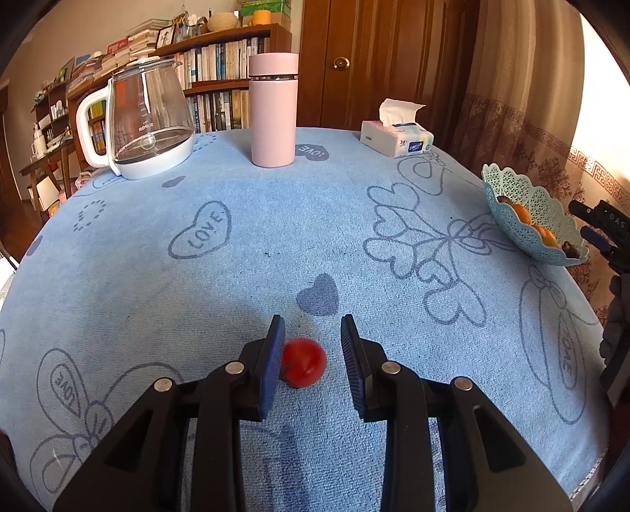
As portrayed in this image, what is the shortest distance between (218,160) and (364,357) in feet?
1.137

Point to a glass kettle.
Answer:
(145, 117)

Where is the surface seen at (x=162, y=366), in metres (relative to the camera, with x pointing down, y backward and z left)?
(0.066, -0.119, 0.094)

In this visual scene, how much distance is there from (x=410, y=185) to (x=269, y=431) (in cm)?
32.4

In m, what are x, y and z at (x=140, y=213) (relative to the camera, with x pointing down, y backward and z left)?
(-0.053, -0.223, 0.197)

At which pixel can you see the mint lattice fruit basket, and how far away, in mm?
(512, 220), 210 mm

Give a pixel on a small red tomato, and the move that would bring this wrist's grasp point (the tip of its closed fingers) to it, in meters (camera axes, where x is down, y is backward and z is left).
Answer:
(303, 362), offset (0.017, 0.016, 0.005)

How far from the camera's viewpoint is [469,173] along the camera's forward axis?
0.391 m

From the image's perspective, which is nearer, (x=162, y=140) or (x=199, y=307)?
(x=199, y=307)

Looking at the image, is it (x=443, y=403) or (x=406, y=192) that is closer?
(x=443, y=403)

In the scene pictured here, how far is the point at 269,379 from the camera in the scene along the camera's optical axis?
8.0 centimetres

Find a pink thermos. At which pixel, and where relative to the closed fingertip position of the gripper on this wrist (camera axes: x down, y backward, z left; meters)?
(273,110), offset (-0.224, -0.132, 0.050)

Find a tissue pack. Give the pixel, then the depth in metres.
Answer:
(395, 136), 0.359 metres

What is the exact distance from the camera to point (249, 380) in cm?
7.4

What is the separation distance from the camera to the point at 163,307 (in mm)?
150

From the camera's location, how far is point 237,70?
0.795 metres

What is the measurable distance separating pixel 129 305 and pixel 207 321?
71mm

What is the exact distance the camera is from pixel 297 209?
0.801ft

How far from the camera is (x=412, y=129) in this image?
1.266ft

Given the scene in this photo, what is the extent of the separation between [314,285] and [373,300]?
45 mm

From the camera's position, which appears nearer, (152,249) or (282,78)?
(152,249)

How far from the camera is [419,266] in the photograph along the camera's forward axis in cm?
20.0
